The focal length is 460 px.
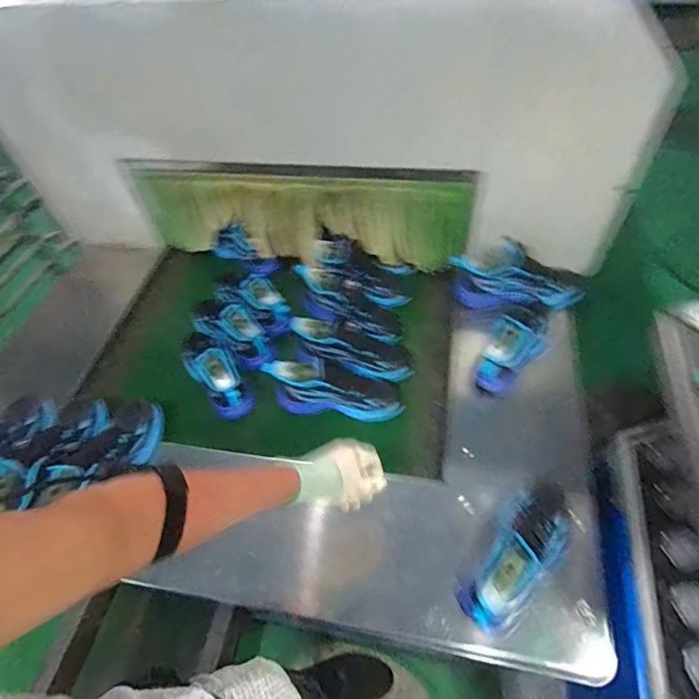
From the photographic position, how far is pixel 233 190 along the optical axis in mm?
1091

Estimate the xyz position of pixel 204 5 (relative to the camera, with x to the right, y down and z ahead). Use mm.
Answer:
(-250, -595, 792)

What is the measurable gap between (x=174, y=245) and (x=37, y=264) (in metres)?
0.494

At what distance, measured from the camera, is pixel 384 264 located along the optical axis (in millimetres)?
1121

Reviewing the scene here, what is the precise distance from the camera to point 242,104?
1011 mm

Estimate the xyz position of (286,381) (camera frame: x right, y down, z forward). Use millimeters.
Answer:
(-121, 61, 881)

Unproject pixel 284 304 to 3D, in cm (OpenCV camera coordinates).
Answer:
(-14.6, -10.0, 102.1)

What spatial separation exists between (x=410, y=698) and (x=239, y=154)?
4.832ft

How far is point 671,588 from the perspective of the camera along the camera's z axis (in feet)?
2.320

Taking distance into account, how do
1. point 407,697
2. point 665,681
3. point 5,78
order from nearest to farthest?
point 665,681
point 5,78
point 407,697

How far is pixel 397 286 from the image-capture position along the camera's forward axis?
1104mm

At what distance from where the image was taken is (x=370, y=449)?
2.111ft

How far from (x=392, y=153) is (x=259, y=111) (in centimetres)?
32.3

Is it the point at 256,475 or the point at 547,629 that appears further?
the point at 547,629

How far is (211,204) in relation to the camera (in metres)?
1.141

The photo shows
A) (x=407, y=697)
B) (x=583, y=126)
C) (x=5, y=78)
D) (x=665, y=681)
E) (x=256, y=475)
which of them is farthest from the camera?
(x=407, y=697)

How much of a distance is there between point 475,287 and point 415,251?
0.184 meters

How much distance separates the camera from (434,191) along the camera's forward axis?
40.16 inches

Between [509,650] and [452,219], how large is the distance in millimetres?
831

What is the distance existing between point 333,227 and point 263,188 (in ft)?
0.607

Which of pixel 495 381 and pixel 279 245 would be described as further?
pixel 279 245

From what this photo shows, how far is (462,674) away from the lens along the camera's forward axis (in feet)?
3.965

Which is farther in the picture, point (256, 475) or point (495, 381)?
point (495, 381)
